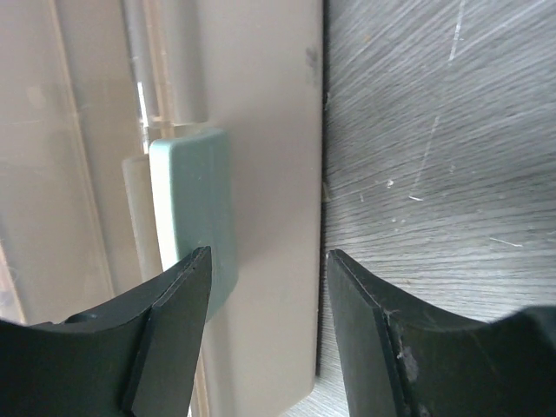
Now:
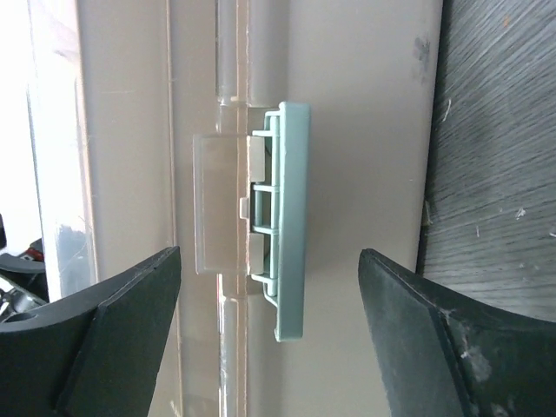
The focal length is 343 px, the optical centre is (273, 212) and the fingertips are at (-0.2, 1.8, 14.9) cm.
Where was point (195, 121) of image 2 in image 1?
[110, 143]
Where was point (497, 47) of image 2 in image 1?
[361, 57]
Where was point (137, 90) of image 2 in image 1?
[41, 120]
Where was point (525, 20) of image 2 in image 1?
[379, 40]
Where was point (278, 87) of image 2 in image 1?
[198, 103]
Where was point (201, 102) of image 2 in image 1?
[116, 123]
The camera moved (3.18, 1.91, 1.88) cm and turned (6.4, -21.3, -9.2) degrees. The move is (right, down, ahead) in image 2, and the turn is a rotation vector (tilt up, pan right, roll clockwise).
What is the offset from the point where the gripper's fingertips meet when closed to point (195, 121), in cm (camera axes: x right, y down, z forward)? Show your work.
Same point in image 1: (110, 143)
Lens distortion: small
Corrected for the turn = (110, 143) rotated by (-6.4, 21.3, 9.2) degrees = (258, 174)
Shift in x = 258 - 195 = 63 px
Pixels from centre = 258 - 273 = -15 px
Depth = (focal length * move right - pixels from centre * move ahead) / shift = (343 * 3.18 - (-15) * 1.88) / 63 = (1090.74 - (-28.2)) / 63 = 1118.94 / 63 = 17.8 cm
Right of the camera = (x - centre x) * depth / focal length = (195 - 273) * 17.8 / 343 = -4.0 cm
Down from the camera = (y - centre y) * depth / focal length = (121 - 212) * 17.8 / 343 = -4.7 cm
From the fingertips = (right, down, depth) - fingertips = (-4.0, -4.7, 17.8) - (-0.2, 1.8, 14.9) = (-3.8, -6.5, 2.9) cm
Would the fingertips close on that exact spot? no
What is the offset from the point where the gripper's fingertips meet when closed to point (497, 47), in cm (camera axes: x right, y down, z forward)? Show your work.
Same point in image 1: (361, 57)
Lens distortion: small
Corrected for the turn = (361, 57) rotated by (-6.4, 21.3, 9.2) degrees = (537, 105)
Shift in y = 105 - 47 = 58 px
Pixels from centre = 105 - 212 = -107 px
Depth = (focal length * move down - pixels from centre * move ahead) / shift = (343 * 1.91 - (-107) * 1.88) / 58 = (655.13 - (-201.16)) / 58 = 856.29 / 58 = 14.8 cm
Right of the camera ~ 9.8 cm
Down from the camera ~ -7.2 cm
From the fingertips = (right, down, depth) - fingertips = (9.8, -7.2, 14.8) - (-0.2, 1.8, 14.9) = (10.0, -9.0, -0.1) cm
Would the fingertips close on that exact spot? no
